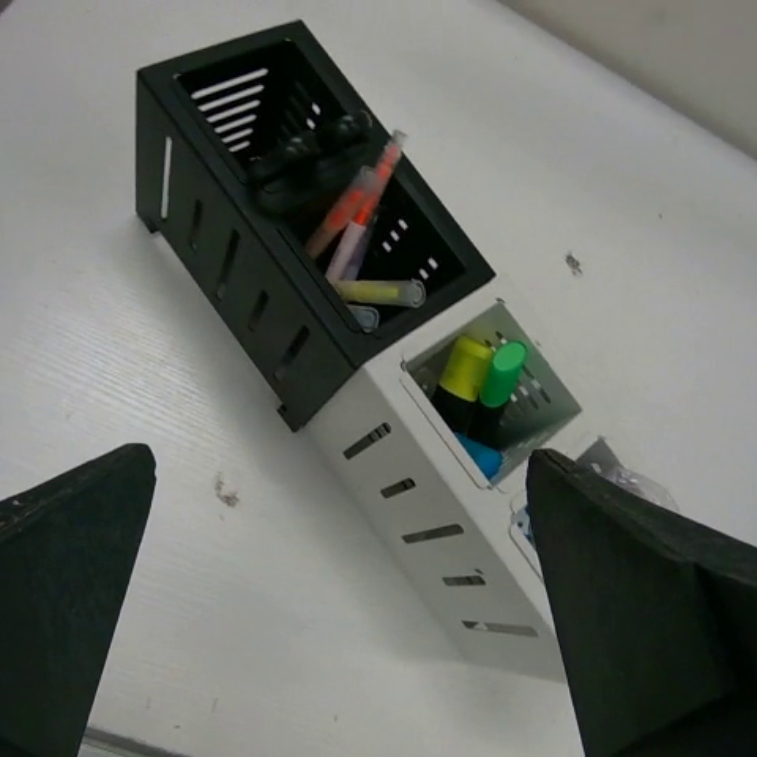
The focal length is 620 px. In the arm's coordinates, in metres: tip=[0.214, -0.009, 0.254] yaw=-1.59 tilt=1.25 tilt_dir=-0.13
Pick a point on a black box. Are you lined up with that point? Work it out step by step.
Black box: pixel (216, 106)
Going straight down, the gripper lands at: (217, 549)
Error right in the picture ≈ -0.033 m
Error up in the picture ≈ 0.236 m
Picture right, in the arm's axes = (cos(yaw), sin(yaw)) = (cos(-1.59), sin(-1.59)) = (-0.019, -1.000)
Picture up, in the arm's axes = (-sin(yaw), cos(yaw)) = (1.000, -0.019)
Move = error right × picture right + error up × picture up = -0.033 × (-0.019, -1.000) + 0.236 × (1.000, -0.019) = (0.237, 0.029) m
New position = tip + move = (0.214, -0.009) + (0.237, 0.029) = (0.451, 0.020) m
Length of the move = √(0.237² + 0.029²) = 0.239 m
Lined up (within 0.02 m)? 0.239 ≥ 0.02, so no
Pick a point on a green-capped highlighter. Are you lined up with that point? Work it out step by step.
Green-capped highlighter: pixel (511, 355)
Going straight down, the gripper lands at: (217, 549)
Error right in the picture ≈ 0.131 m
Error up in the picture ≈ 0.094 m
Picture right, in the arm's axes = (cos(yaw), sin(yaw)) = (cos(-1.59), sin(-1.59)) = (-0.019, -1.000)
Picture up, in the arm's axes = (-sin(yaw), cos(yaw)) = (1.000, -0.019)
Move = error right × picture right + error up × picture up = 0.131 × (-0.019, -1.000) + 0.094 × (1.000, -0.019) = (0.092, -0.133) m
New position = tip + move = (0.214, -0.009) + (0.092, -0.133) = (0.306, -0.142) m
Length of the move = √(0.092² + (-0.133)²) = 0.162 m
Lined up (within 0.02 m)? 0.162 ≥ 0.02, so no
